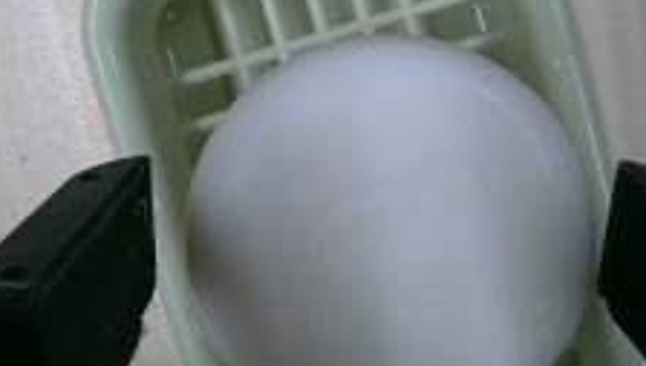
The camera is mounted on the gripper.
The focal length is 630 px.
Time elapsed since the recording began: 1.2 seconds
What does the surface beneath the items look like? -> It is a pale, light-coloured surface.
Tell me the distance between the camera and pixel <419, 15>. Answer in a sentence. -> The camera is 12.4 centimeters from pixel <419, 15>.
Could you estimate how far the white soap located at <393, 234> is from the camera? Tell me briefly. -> Roughly 8.8 centimeters.
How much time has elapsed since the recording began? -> 1.2 seconds
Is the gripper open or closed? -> The gripper is open.
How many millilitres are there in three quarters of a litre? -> There are 750 millilitres in three quarters of a litre.
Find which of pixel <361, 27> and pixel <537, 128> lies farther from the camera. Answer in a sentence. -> Pixel <361, 27>, it's more distant.
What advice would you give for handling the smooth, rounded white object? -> Grip it gently but securely.
